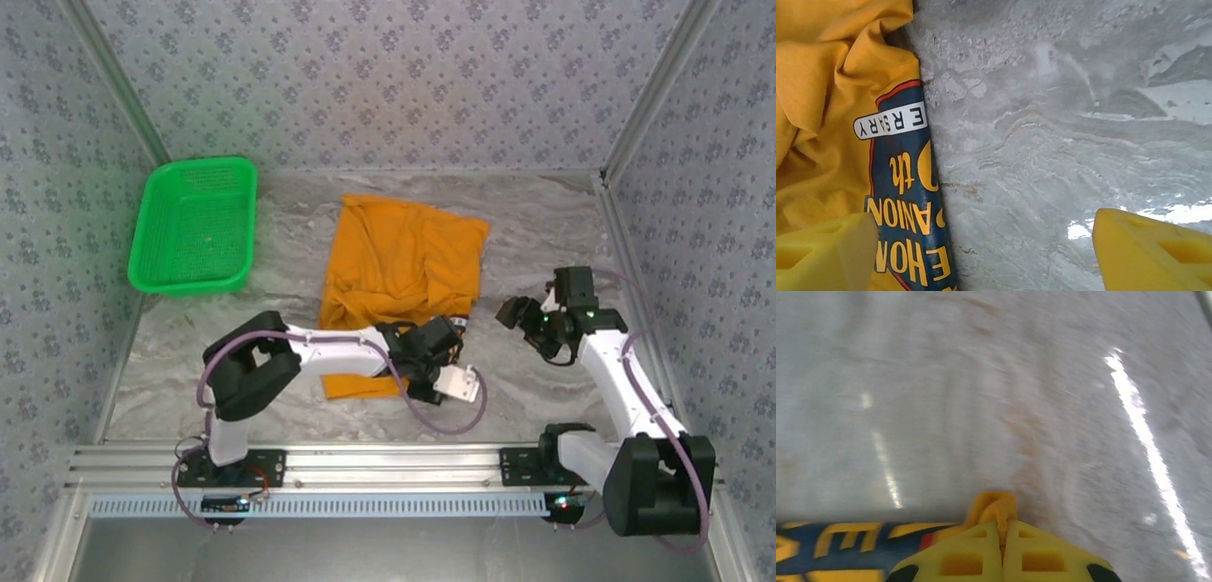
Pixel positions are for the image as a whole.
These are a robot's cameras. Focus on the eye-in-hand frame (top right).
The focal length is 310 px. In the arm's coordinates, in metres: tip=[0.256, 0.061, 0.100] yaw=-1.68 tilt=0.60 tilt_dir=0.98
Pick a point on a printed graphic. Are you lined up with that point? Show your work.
Printed graphic: at (899, 219)
Spot straight below the gripper: (1066, 149)
Gap right in the image ≈ -0.118 m
Gap up in the image ≈ -0.067 m
Image right, in the arm's axes = (cos(yaw), sin(yaw)) = (cos(-1.68), sin(-1.68)) = (-0.109, -0.994)
Image up, in the arm's axes = (-sin(yaw), cos(yaw)) = (0.994, -0.109)
Move = gap right * image right + gap up * image up = -0.118 * (-0.109, -0.994) + (-0.067) * (0.994, -0.109) = (-0.054, 0.125) m
Target = tip + move = (0.256, 0.061) + (-0.054, 0.125) = (0.202, 0.186) m
Distance to move = sqrt((-0.054)^2 + 0.125^2) = 0.136 m
Lined up (within 0.02 m)? 0.136 >= 0.02, so no
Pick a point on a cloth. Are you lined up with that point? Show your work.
Cloth: at (802, 79)
Spot straight below the gripper: (1066, 149)
Gap right in the image ≈ -0.169 m
Gap up in the image ≈ 0.039 m
Image right, in the arm's axes = (cos(yaw), sin(yaw)) = (cos(-1.68), sin(-1.68)) = (-0.109, -0.994)
Image up, in the arm's axes = (-sin(yaw), cos(yaw)) = (0.994, -0.109)
Move = gap right * image right + gap up * image up = -0.169 * (-0.109, -0.994) + 0.039 * (0.994, -0.109) = (0.057, 0.164) m
Target = tip + move = (0.256, 0.061) + (0.057, 0.164) = (0.313, 0.225) m
Distance to move = sqrt(0.057^2 + 0.164^2) = 0.174 m
Lined up (within 0.02 m)? 0.174 >= 0.02, so no
